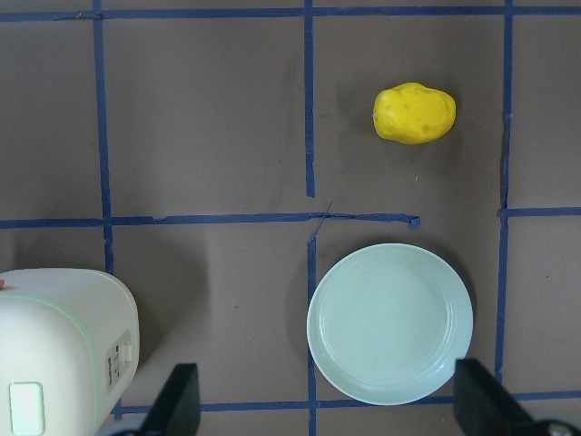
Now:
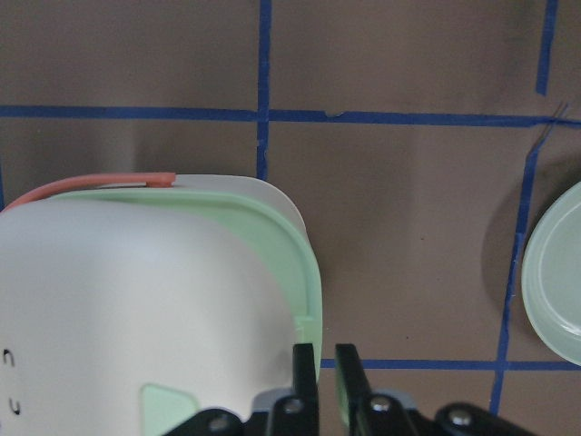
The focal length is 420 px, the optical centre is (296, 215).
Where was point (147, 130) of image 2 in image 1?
[22, 237]
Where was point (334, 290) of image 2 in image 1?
[172, 350]
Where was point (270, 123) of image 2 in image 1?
[112, 227]
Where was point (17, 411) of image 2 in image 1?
out of view
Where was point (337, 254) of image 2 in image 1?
[172, 322]
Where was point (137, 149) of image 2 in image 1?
[15, 251]
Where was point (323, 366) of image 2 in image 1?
hidden
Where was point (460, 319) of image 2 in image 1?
[274, 368]
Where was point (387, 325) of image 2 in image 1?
[217, 376]
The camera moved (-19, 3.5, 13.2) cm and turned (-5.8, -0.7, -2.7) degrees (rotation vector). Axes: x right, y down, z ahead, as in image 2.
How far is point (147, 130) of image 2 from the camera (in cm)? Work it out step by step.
Match in image 1: (22, 237)
Lens distortion: small
Corrected for the turn = (22, 237) rotated by (5.8, 0.7, 2.7) degrees = (29, 182)
Shift in x = 29 - 147 = -118 px
Pixels from centre = 29 - 296 = -267 px
Depth = (focal length * move right - pixels from centre * move ahead) / shift = (420 * (-19) - (-267) * 13.2) / (-118) = (-7980 - (-3524.4)) / (-118) = -4455.6 / (-118) = 37.8 cm
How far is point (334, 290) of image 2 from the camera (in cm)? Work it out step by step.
Match in image 1: (172, 350)
Lens distortion: small
Corrected for the turn = (172, 350) rotated by (5.8, 0.7, 2.7) degrees = (176, 298)
Shift in x = 176 - 334 = -158 px
Pixels from centre = 176 - 296 = -120 px
Depth = (focal length * move right - pixels from centre * move ahead) / shift = (420 * (-19) - (-120) * 13.2) / (-158) = (-7980 - (-1584)) / (-158) = -6396 / (-158) = 40.5 cm
